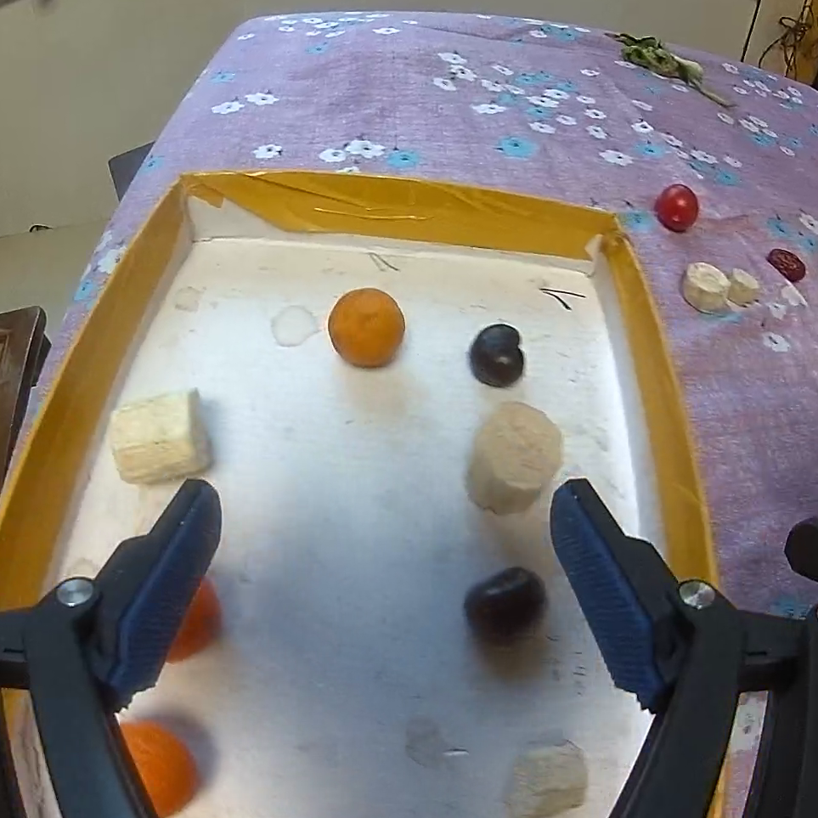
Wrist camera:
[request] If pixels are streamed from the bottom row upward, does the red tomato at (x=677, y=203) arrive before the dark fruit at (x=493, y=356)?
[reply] no
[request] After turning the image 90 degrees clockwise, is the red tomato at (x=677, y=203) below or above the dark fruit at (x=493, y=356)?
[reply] below
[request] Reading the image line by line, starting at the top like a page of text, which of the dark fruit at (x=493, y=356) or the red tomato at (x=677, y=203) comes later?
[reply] the dark fruit
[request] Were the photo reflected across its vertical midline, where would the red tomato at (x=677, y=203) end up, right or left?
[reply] left
